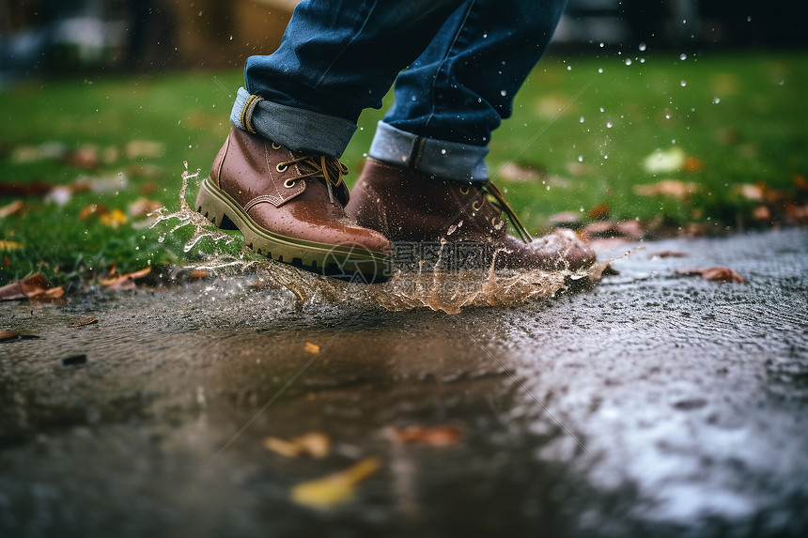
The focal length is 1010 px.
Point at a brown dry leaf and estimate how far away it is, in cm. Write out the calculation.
Location: (334, 485)
Edge pixels: (295, 501), (380, 465)
Apparent size = √((380 − 295)² + (501 − 465)²) = 92 px
True size ≈ 6.9 cm
Depth = focal length × true size / apparent size = 1010 × 6.9 / 92 = 75.8 cm
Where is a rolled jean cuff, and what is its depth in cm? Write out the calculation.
Location: (292, 125)
Edge pixels: (233, 109), (349, 141)
Apparent size = √((349 − 233)² + (141 − 109)²) = 120 px
True size ≈ 13.1 cm
Depth = focal length × true size / apparent size = 1010 × 13.1 / 120 = 110.3 cm
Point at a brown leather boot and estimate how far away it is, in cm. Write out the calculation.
Location: (454, 222)
Edge pixels: (352, 194), (589, 264)
Apparent size = √((589 − 352)² + (264 − 194)²) = 247 px
True size ≈ 29.4 cm
Depth = focal length × true size / apparent size = 1010 × 29.4 / 247 = 120.2 cm
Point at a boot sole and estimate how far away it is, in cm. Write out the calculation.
Location: (293, 247)
Edge pixels: (197, 204), (387, 279)
Apparent size = √((387 − 197)² + (279 − 204)²) = 204 px
True size ≈ 21.4 cm
Depth = focal length × true size / apparent size = 1010 × 21.4 / 204 = 106.0 cm
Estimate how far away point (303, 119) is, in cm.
109.8
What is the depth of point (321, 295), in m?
1.158
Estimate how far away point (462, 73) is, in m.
1.169
